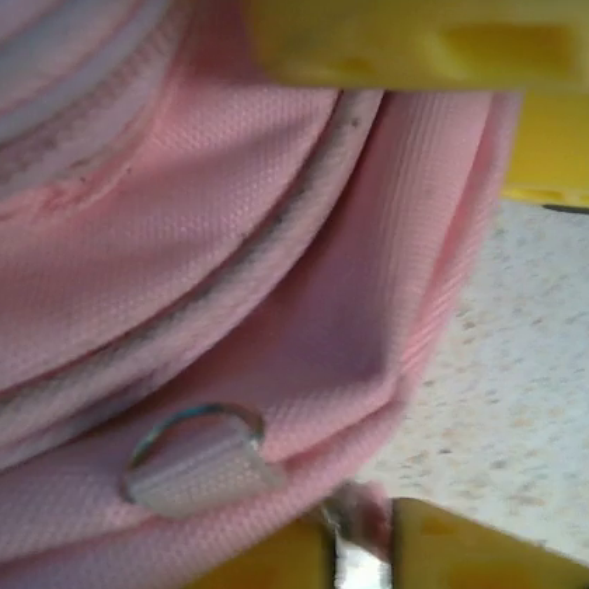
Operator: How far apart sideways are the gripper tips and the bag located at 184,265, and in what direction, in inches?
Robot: left: 0.9
